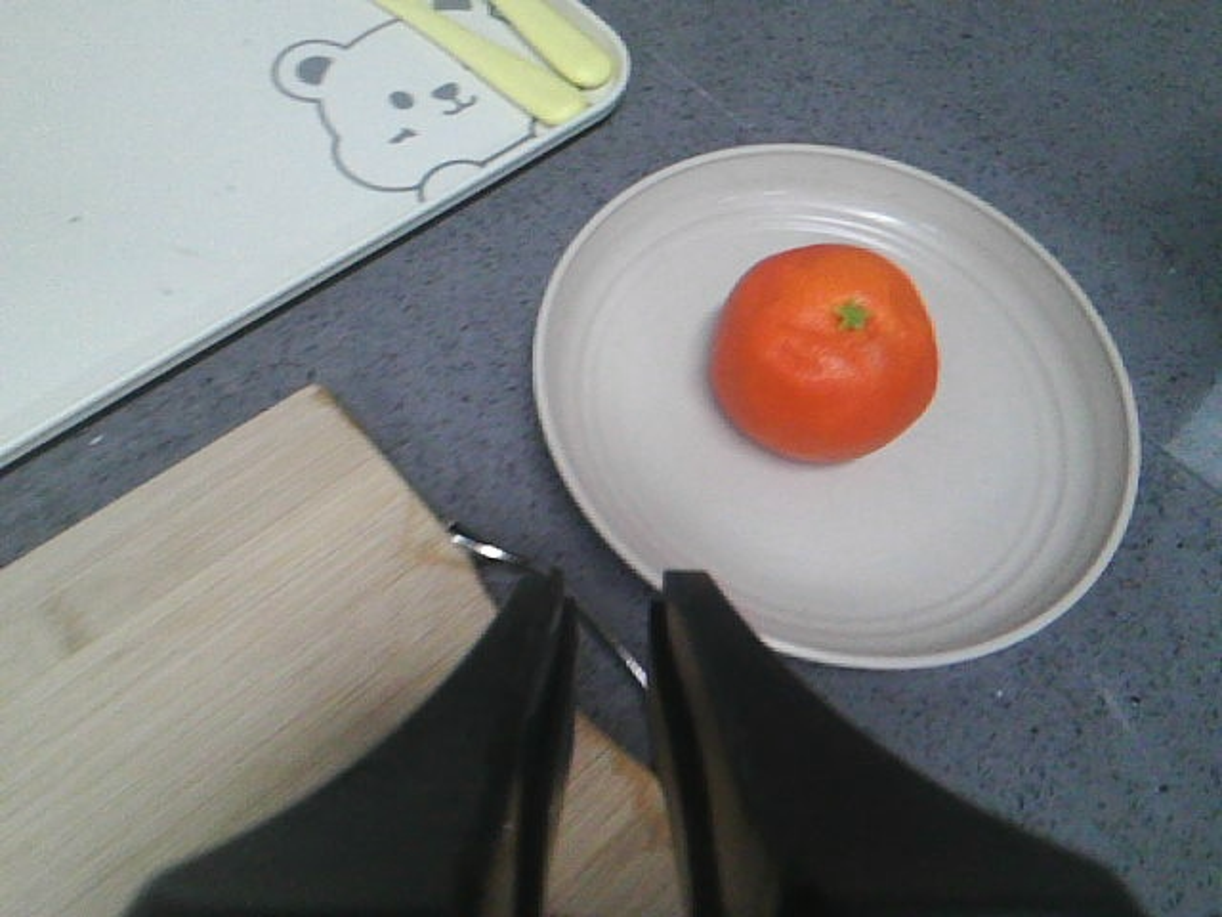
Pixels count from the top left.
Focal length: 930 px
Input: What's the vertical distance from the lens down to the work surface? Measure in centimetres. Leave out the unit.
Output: 28.6
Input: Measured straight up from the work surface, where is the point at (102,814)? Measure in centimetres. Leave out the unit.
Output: 1.6
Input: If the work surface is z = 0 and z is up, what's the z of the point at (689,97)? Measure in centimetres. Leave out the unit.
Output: 0.0
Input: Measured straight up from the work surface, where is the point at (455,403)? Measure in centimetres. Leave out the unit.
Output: 0.0
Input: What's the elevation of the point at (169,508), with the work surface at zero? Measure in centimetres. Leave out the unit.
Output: 1.7
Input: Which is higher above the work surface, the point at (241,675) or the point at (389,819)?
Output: point at (389,819)
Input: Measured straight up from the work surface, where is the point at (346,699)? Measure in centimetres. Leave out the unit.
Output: 1.7
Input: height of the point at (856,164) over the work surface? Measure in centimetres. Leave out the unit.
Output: 2.5
